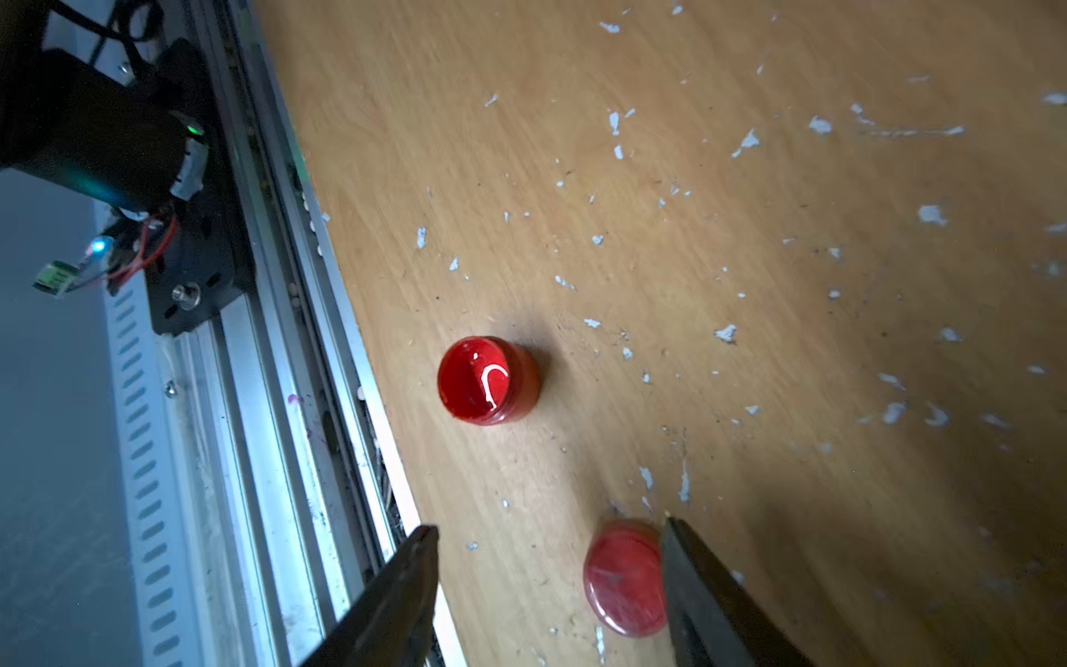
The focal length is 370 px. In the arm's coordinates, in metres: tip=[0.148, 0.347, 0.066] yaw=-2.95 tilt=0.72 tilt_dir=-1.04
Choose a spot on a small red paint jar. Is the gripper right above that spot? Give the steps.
Small red paint jar: pixel (487, 371)
Spot straight below the gripper: (582, 495)
Error right in the image: about -0.035 m
Error up in the image: about 0.045 m
Image right, in the arm's axes = (cos(yaw), sin(yaw)) = (cos(-2.95), sin(-2.95)) = (-0.982, -0.190)
Image up, in the arm's axes = (-sin(yaw), cos(yaw)) = (0.190, -0.982)
Move = error right * image right + error up * image up = -0.035 * (-0.982, -0.190) + 0.045 * (0.190, -0.982) = (0.043, -0.038) m
Goal = tip + move = (0.148, 0.347) + (0.043, -0.038) = (0.191, 0.309) m
Length of the move = sqrt(0.043^2 + (-0.038)^2) = 0.057 m
Lined up (within 0.02 m)? 0.057 >= 0.02, so no
